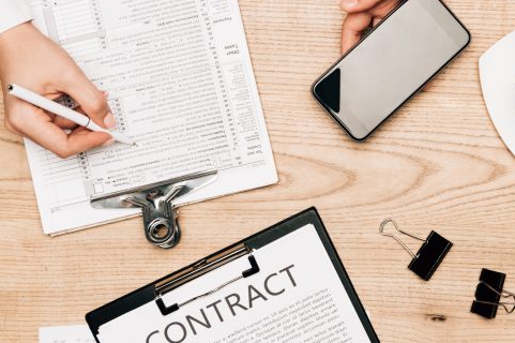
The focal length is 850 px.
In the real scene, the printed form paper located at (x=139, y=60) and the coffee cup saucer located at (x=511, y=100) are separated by 334 millimeters, point to point.
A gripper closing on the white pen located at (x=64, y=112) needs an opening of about 8 millimeters.
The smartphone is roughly 67 millimeters across.
